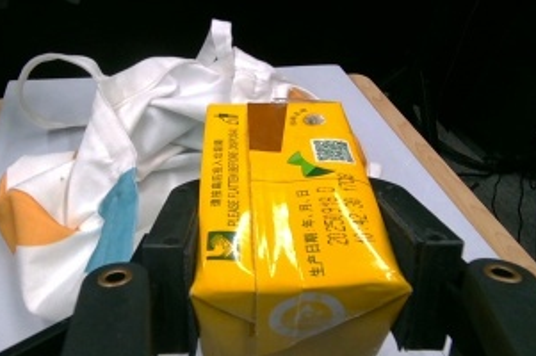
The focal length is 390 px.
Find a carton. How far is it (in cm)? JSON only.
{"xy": [301, 289], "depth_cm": 6.2}
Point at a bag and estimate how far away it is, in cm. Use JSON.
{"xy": [75, 203], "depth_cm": 33.5}
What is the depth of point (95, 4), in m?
1.129
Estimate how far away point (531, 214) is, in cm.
141.3
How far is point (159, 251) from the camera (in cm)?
6.2
